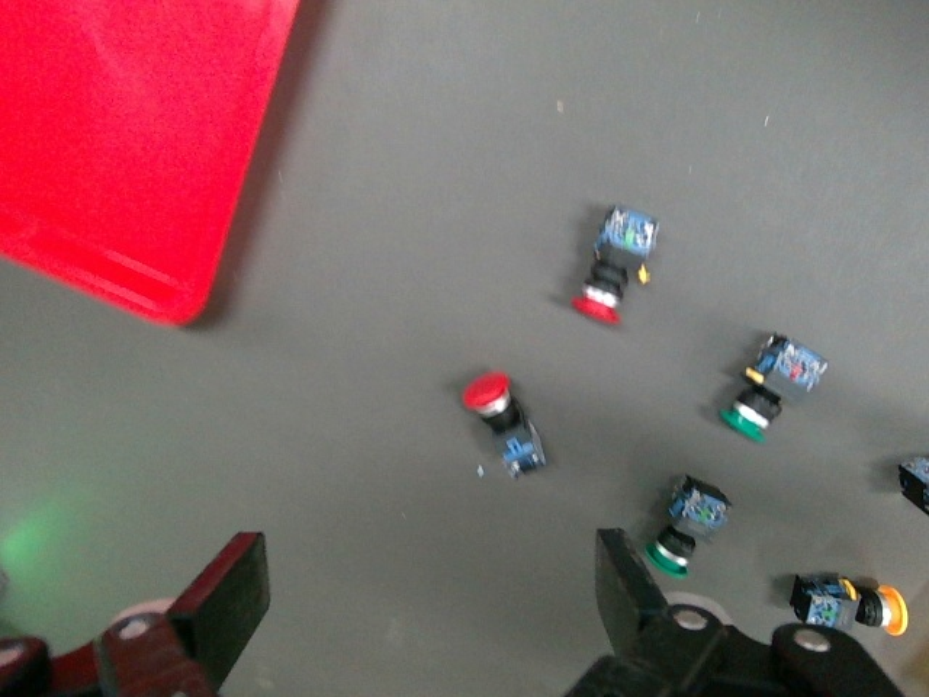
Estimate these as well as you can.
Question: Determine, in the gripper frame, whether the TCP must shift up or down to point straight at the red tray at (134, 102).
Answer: Up

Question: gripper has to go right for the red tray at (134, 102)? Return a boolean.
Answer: False

